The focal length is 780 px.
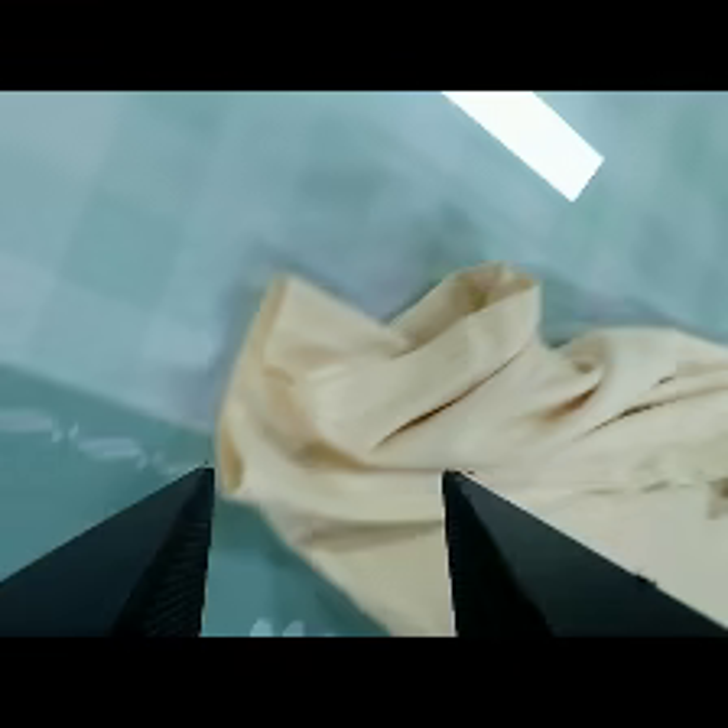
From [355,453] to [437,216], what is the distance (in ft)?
0.41

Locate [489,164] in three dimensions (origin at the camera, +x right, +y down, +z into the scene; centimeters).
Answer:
(7.8, -11.1, 40.7)

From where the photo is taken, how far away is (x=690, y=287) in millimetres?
532

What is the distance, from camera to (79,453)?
0.29m

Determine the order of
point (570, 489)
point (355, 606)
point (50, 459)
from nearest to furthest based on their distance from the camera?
point (50, 459), point (355, 606), point (570, 489)

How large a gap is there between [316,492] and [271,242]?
0.376 ft

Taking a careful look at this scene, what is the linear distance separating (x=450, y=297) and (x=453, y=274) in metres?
0.01

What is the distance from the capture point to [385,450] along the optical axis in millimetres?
378

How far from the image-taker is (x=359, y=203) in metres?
0.36

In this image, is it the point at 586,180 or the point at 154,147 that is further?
the point at 586,180

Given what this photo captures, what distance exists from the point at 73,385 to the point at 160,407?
0.120ft

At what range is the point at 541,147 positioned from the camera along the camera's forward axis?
1.402ft

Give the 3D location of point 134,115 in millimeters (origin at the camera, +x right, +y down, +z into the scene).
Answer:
(-77, -99, 294)

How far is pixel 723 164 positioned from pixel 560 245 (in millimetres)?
186

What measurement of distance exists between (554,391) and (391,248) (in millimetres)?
127

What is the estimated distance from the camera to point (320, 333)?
1.159 ft

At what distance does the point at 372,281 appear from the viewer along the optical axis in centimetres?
36.8

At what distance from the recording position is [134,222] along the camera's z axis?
29.7 cm

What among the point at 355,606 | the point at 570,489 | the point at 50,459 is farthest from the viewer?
the point at 570,489

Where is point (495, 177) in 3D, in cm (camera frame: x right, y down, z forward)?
(8.3, -10.5, 41.1)

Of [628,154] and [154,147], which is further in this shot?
[628,154]

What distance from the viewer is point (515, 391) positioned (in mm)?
411

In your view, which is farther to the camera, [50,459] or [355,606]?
[355,606]
